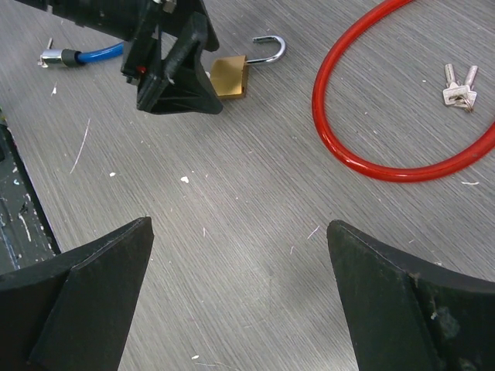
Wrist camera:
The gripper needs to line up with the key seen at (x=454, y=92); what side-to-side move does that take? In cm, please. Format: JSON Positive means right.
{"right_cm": 18.9}
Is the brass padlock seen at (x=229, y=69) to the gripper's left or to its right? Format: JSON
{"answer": "left"}
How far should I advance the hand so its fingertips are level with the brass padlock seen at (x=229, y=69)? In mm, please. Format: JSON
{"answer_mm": 234}
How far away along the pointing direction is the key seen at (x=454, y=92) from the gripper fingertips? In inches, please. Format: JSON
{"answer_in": 6.1}
